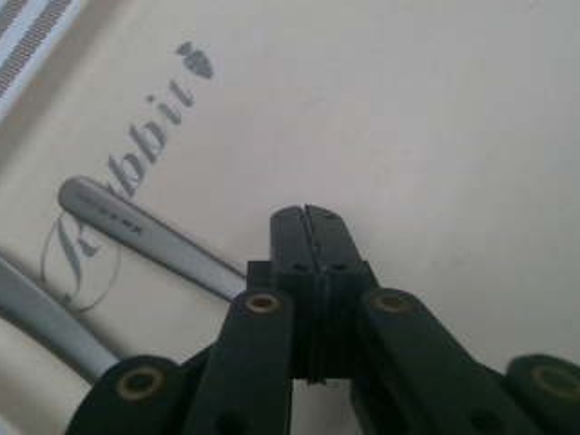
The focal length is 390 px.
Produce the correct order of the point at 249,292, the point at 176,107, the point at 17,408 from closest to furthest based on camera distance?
the point at 249,292 < the point at 17,408 < the point at 176,107

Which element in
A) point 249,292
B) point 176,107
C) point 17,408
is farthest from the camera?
point 176,107

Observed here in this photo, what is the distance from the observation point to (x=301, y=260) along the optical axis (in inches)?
3.13

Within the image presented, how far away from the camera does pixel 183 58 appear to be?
0.462 feet

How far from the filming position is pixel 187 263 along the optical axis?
117 millimetres

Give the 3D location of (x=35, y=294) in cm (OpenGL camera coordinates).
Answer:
(-7.9, -2.4, -11.5)

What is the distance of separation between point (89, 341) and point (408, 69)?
127 mm

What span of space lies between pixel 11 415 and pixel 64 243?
51 mm

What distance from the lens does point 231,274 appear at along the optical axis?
11.5 centimetres

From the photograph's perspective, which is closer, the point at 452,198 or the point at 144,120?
the point at 452,198

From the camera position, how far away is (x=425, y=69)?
12.6 centimetres

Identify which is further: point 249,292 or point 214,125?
point 214,125

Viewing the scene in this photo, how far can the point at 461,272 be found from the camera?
0.351 ft

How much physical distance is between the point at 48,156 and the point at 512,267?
0.501 feet

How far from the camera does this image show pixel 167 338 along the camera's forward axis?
11.2 centimetres

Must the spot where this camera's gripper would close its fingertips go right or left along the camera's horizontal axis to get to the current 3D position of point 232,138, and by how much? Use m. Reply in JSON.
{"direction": "left", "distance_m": 0.020}

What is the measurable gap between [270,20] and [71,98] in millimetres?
80

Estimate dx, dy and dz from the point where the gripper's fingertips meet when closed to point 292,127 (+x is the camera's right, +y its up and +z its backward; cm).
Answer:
(-0.1, 3.6, -1.3)

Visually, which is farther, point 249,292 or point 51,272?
point 51,272

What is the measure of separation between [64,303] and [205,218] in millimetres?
51

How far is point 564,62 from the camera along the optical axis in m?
0.12

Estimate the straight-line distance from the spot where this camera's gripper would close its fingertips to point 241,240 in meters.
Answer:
0.02

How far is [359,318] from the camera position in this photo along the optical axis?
0.07 meters

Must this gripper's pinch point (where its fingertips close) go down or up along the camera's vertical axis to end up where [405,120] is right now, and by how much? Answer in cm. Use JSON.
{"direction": "up", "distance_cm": 3.7}

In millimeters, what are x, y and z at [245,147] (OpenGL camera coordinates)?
(-15, 23, -127)

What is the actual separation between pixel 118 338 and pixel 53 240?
0.04m

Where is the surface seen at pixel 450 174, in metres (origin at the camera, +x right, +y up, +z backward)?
(0.045, 0.012, -0.115)
